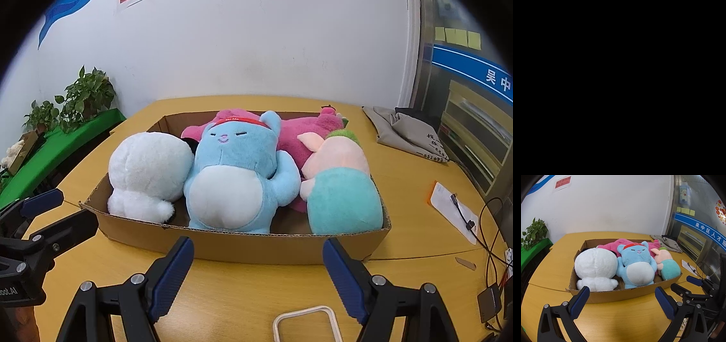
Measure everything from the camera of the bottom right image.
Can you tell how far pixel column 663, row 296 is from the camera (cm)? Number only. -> 8.3
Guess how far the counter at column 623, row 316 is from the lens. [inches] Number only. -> 8.5
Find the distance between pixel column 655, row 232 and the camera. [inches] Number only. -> 38.9
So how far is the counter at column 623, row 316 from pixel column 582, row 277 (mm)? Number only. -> 185
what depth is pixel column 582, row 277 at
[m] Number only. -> 0.234
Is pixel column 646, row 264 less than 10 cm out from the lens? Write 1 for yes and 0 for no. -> 0
